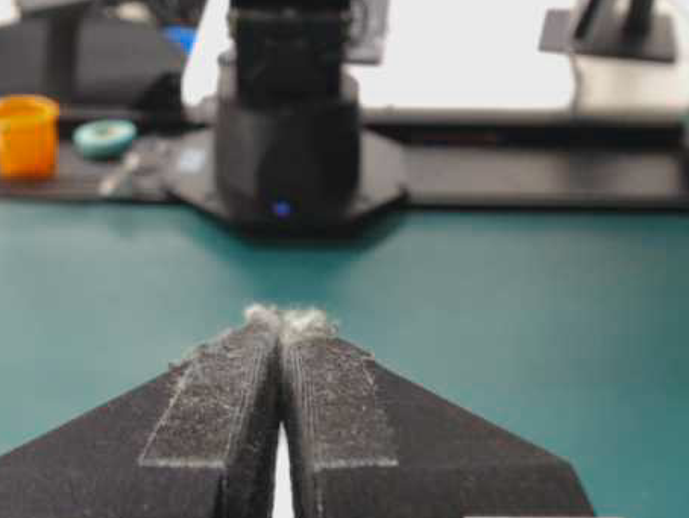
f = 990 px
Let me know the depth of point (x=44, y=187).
86.7 cm
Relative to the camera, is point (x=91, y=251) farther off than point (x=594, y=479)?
yes
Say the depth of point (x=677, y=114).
109.8 cm
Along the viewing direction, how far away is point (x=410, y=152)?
98.6 cm
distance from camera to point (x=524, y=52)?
127.6 cm
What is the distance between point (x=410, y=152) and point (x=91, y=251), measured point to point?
35.2 cm
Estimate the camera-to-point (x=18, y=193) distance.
85.3 cm
